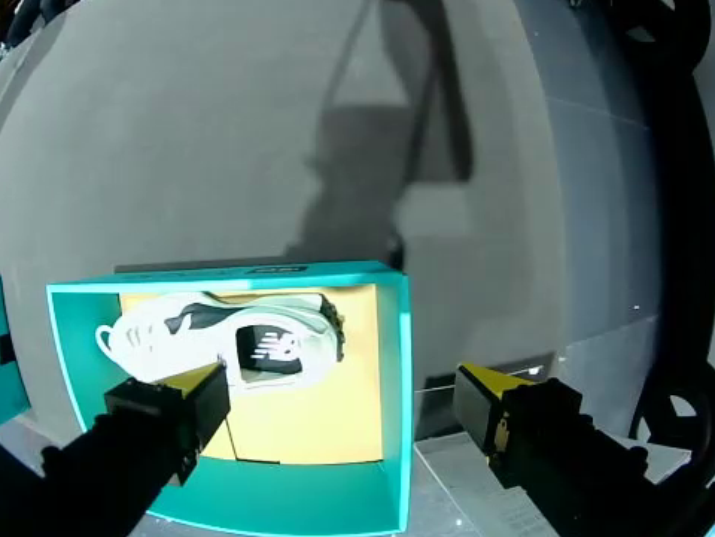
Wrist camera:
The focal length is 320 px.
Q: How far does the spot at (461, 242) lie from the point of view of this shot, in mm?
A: Estimated at 380 mm.
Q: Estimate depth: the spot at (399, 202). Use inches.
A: 14.6 in.
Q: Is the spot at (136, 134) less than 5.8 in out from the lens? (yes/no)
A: No.
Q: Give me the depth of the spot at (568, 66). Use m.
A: Close to 1.056 m.
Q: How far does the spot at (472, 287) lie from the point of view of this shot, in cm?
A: The depth is 38.6 cm.
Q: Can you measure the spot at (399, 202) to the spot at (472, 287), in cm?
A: Somewhere around 14.3 cm.
